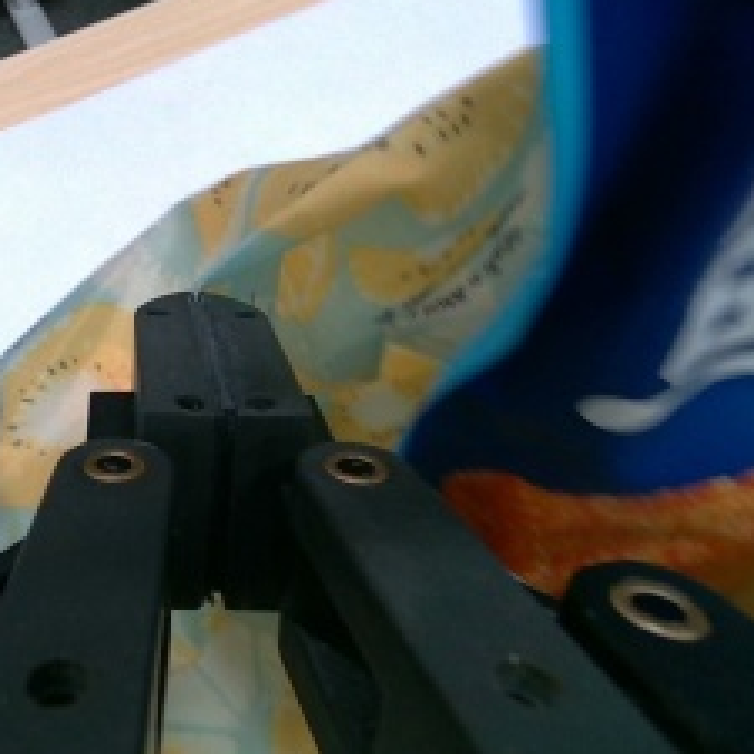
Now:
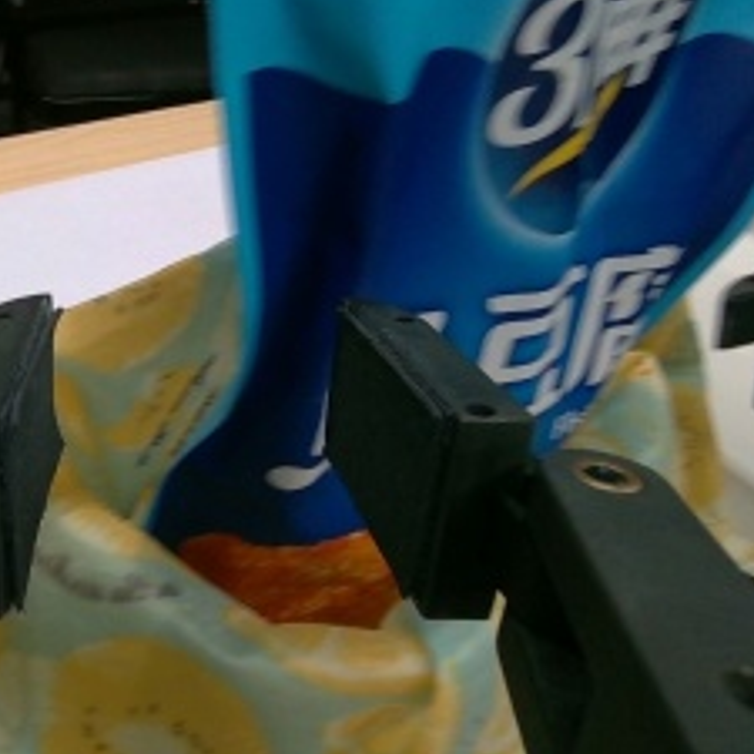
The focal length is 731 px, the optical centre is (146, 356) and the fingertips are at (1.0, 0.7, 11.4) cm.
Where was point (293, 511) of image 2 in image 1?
[615, 455]
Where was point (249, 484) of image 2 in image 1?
[551, 417]
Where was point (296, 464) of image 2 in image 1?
[626, 394]
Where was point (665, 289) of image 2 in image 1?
out of view
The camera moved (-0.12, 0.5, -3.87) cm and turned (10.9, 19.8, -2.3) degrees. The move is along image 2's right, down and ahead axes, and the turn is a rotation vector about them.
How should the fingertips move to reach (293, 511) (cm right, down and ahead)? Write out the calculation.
Same point in image 1: (615, 455)
Lens distortion: small
Without the rotation = (615, 455) rotated by (-10.9, -19.8, 2.3) degrees = (318, 591)
Shift in y = 591 - 511 = 80 px
Pixels from centre = 591 - 356 = 235 px
Depth = (focal length × move down - pixels from centre × move ahead) / shift = (731 × 0.5 - 235 × (-3.87)) / 80 = (365.5 - (-909.45)) / 80 = 1274.95 / 80 = 15.9 cm
Right of the camera = (x - centre x) × depth / focal length = (293 - 146) × 15.9 / 731 = 3.2 cm
Down from the camera = (y - centre y) × depth / focal length = (511 - 356) × 15.9 / 731 = 3.4 cm
From the fingertips = (right, down, depth) - fingertips = (3.2, 3.4, 15.9) - (1.0, 0.7, 11.4) = (2.2, 2.7, 4.5) cm
Is that point where the fingertips would close? no
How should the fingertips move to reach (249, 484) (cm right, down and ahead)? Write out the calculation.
Same point in image 1: (551, 417)
Lens distortion: small
Without the rotation = (551, 417) rotated by (-10.9, -19.8, 2.3) degrees = (267, 557)
Shift in y = 557 - 484 = 73 px
Pixels from centre = 557 - 356 = 201 px
Depth = (focal length × move down - pixels from centre × move ahead) / shift = (731 × 0.5 - 201 × (-3.87)) / 73 = (365.5 - (-777.87)) / 73 = 1143.37 / 73 = 15.7 cm
Right of the camera = (x - centre x) × depth / focal length = (249 - 146) × 15.7 / 731 = 2.2 cm
Down from the camera = (y - centre y) × depth / focal length = (484 - 356) × 15.7 / 731 = 2.7 cm
From the fingertips = (right, down, depth) - fingertips = (2.2, 2.7, 15.7) - (1.0, 0.7, 11.4) = (1.2, 2.0, 4.3) cm
Is that point where the fingertips would close? no
